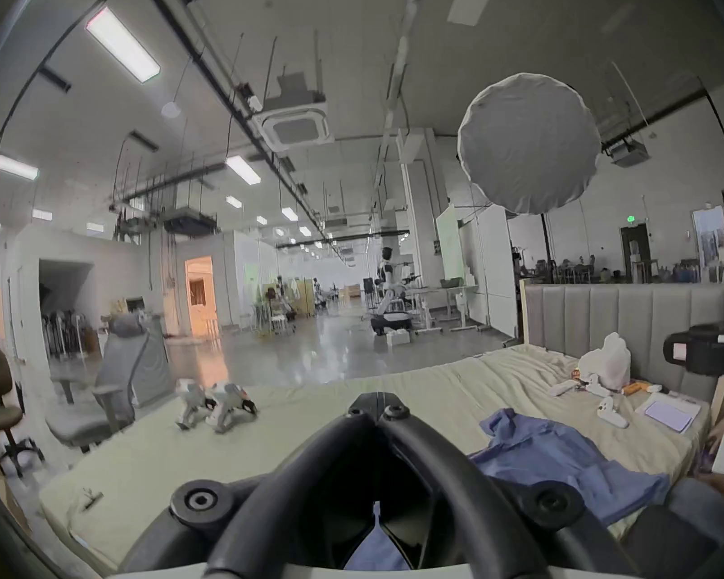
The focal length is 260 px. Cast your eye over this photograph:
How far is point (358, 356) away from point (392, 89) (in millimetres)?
4490

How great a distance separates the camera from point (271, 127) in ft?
9.654

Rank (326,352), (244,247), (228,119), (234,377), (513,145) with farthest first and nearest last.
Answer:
(244,247) > (228,119) > (326,352) > (234,377) > (513,145)

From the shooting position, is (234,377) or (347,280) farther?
(347,280)

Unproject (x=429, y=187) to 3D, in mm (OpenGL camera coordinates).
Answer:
(1759, 2700, -6239)

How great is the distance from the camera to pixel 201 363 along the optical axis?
3.648m

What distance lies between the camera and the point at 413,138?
398.5 centimetres

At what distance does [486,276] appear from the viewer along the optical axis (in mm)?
3510

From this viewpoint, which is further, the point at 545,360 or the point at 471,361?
the point at 471,361

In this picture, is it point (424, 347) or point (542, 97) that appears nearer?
point (542, 97)

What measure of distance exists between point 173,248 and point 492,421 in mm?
8559

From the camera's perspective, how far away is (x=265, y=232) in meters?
7.921

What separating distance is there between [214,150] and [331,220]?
4278mm

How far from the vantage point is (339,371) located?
292.8 cm

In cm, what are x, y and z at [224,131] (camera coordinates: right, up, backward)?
(-339.2, 380.4, -486.7)

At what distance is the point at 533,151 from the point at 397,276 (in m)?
3.526

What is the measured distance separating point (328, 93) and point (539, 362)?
19.656ft

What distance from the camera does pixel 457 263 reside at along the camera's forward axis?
4.125m

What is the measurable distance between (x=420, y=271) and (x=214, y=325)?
19.229 ft

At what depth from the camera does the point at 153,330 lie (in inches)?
82.14

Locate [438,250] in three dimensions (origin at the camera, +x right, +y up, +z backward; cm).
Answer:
(188.1, 97.5, -606.9)

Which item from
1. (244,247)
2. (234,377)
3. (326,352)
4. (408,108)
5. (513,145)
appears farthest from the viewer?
(244,247)

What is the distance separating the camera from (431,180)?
6.226 metres
